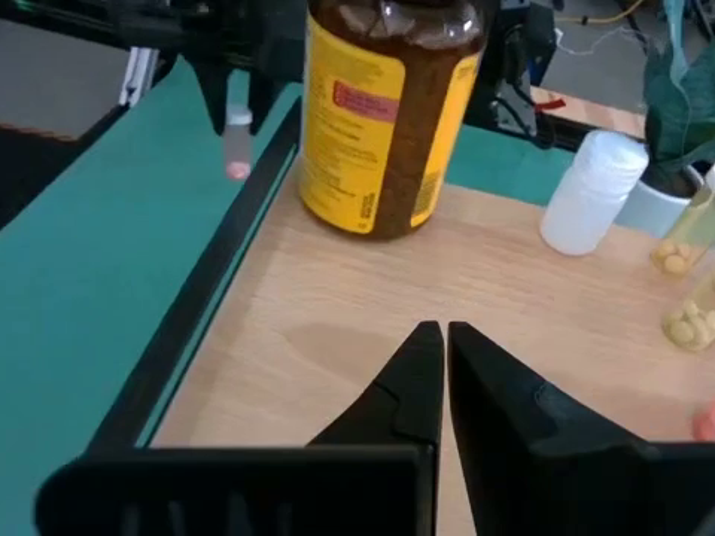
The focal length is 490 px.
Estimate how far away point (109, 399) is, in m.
0.303
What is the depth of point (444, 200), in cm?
27.3
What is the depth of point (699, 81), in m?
0.424
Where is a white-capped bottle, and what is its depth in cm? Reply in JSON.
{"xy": [611, 161], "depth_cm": 22.7}
